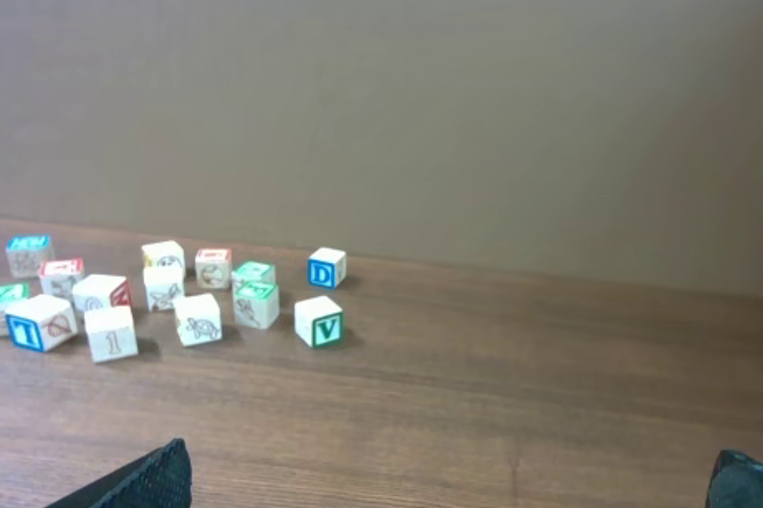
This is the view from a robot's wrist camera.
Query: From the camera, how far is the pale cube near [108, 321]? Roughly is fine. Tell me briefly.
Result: Somewhere near 398 millimeters.
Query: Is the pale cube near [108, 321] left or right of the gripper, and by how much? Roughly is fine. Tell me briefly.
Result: Just about 257 millimeters to the left.
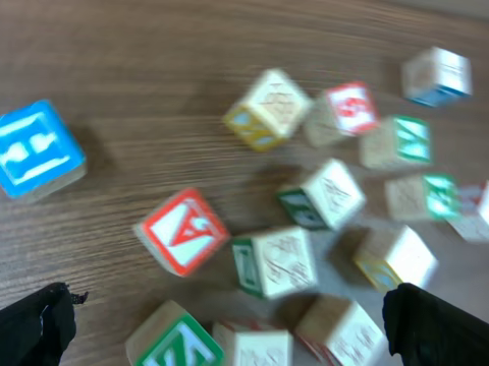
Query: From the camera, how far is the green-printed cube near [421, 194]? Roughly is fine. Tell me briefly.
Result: Somewhere near 218 millimeters.
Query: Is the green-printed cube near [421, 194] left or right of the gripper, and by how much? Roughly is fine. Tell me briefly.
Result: Just about 124 millimeters to the right.
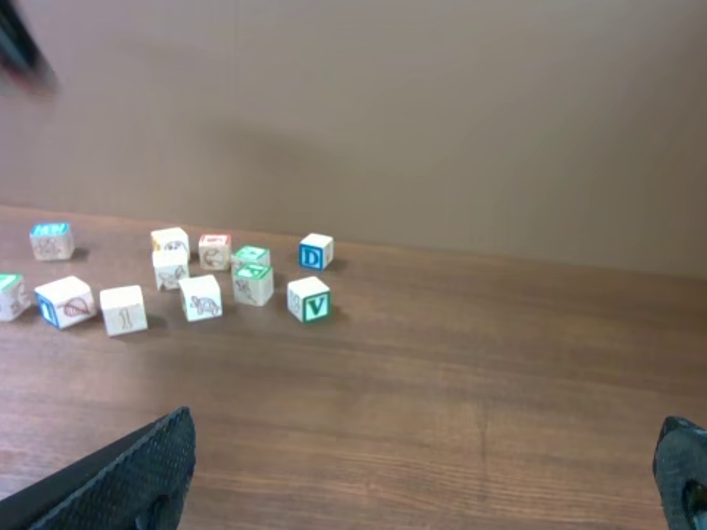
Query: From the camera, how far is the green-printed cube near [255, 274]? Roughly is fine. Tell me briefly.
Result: Somewhere near 455 millimeters.
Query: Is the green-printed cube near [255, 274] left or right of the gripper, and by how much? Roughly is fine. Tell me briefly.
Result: Just about 164 millimeters to the left.
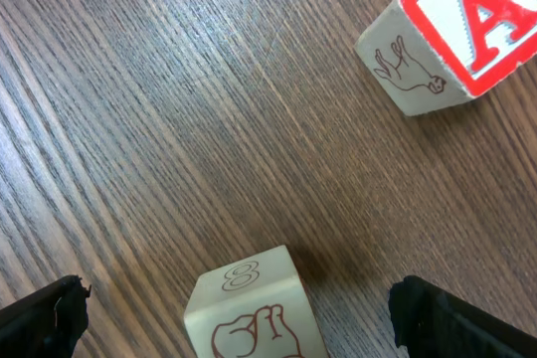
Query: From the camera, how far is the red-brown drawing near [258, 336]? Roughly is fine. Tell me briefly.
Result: Somewhere near 74 millimeters.
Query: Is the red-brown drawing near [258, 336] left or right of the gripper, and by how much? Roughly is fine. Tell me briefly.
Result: Just about 4 millimeters to the right.
